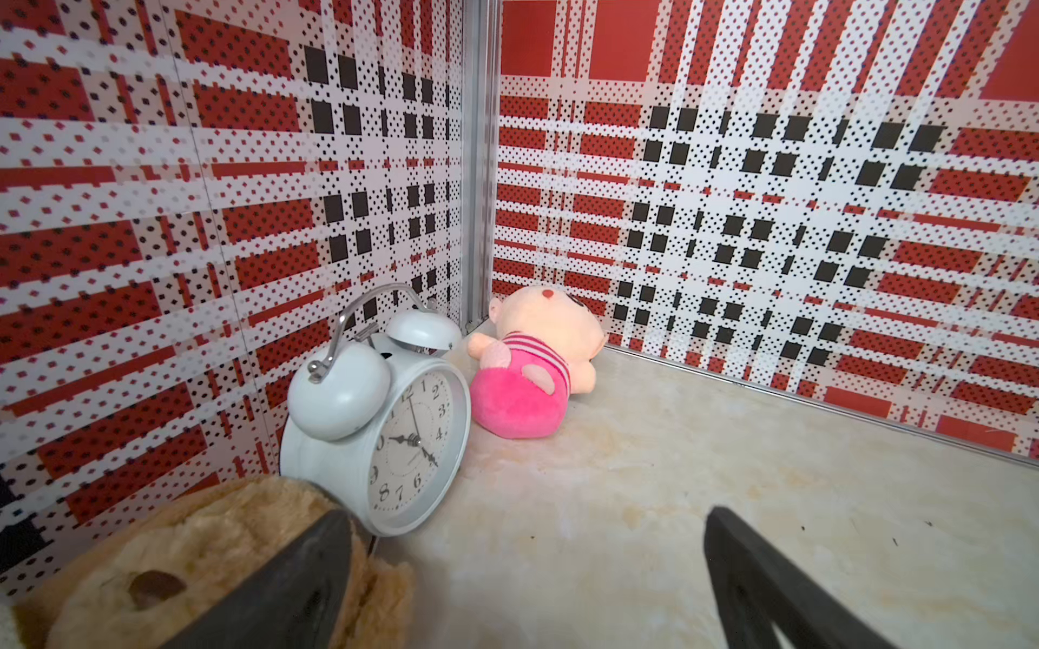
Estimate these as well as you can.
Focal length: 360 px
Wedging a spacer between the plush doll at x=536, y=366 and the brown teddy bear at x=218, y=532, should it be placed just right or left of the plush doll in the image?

Left

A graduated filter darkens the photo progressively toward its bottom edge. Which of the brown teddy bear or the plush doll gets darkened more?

The brown teddy bear

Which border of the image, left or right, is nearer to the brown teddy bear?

Left

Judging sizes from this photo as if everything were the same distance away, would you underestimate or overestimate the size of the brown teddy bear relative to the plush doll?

Overestimate

